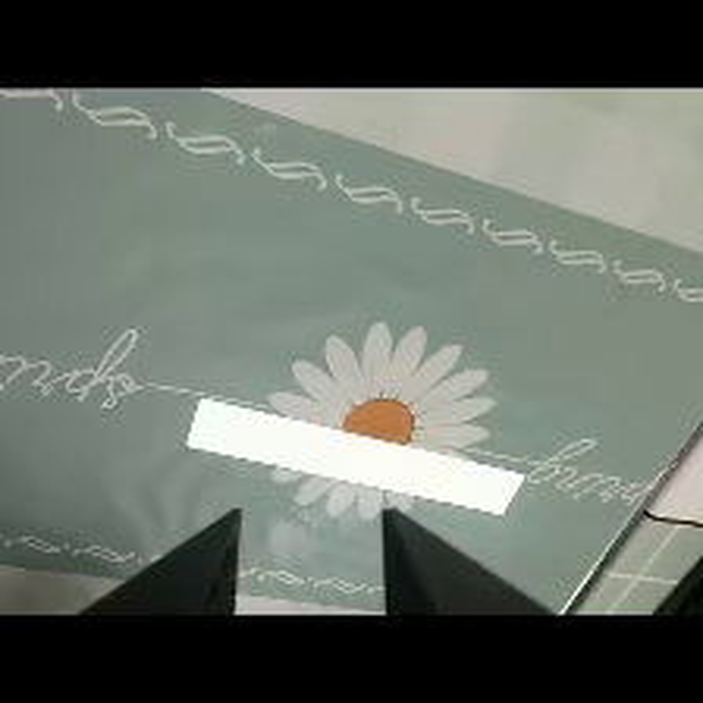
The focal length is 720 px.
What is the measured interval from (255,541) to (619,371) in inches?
8.66

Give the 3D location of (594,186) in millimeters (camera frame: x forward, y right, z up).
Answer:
(319, 128, 91)

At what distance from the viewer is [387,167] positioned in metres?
0.30

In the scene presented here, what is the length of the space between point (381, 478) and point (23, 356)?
19.5cm

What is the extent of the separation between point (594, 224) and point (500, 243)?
0.04m

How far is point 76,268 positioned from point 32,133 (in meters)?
0.06

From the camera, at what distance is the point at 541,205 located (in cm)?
32.1

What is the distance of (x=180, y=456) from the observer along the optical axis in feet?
1.23

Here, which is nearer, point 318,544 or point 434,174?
point 434,174

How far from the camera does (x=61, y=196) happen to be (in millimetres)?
292

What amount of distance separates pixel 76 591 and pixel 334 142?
0.29 m

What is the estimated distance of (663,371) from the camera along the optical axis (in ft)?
1.26

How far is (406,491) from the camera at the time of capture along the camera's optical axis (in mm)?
406

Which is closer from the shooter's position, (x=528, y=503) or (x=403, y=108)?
(x=403, y=108)

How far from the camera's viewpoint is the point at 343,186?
0.30 metres

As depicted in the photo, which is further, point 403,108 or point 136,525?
point 136,525

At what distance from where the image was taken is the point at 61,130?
278 millimetres

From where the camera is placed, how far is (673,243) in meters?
0.34

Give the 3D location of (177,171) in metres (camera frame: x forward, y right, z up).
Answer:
(0.293, -0.052, 0.090)

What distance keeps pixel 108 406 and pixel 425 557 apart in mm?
231

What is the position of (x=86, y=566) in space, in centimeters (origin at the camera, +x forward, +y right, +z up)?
(41.0, -12.5, -9.9)
